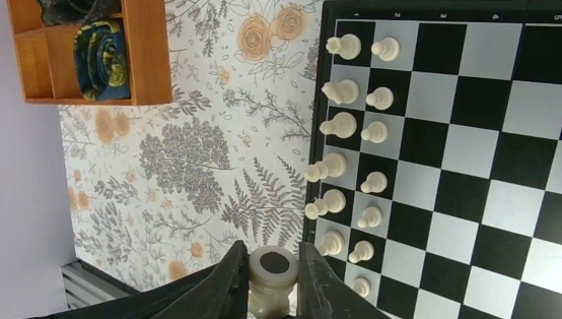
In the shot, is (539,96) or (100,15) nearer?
(539,96)

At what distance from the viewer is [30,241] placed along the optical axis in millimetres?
686

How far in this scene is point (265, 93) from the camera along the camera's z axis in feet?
1.346

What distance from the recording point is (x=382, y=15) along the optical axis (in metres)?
0.315

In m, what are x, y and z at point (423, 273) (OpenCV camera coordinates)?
(0.107, 0.086, 0.324)

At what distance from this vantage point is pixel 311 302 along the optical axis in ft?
0.298

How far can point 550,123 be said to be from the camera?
10.35 inches

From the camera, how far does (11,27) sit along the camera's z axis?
2.032 ft

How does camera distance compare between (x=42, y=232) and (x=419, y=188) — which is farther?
(x=42, y=232)

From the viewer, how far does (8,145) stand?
63.8 centimetres

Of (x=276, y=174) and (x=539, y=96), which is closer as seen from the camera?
(x=539, y=96)

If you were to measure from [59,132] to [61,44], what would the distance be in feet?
0.672

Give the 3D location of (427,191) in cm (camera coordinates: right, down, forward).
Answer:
(10.5, 2.3, 31.4)

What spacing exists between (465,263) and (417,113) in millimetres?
111

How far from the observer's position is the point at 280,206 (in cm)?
42.0

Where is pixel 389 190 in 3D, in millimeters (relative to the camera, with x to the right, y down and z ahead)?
(82, 24, 332)

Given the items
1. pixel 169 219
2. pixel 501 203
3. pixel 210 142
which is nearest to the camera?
pixel 501 203

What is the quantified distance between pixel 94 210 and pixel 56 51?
22.7 centimetres

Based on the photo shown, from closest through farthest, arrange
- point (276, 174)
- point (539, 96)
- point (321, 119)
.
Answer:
1. point (539, 96)
2. point (321, 119)
3. point (276, 174)

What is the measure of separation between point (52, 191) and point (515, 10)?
0.681 metres

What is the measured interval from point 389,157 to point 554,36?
0.126 meters

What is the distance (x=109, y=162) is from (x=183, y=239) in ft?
0.532

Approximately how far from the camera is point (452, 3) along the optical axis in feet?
0.944
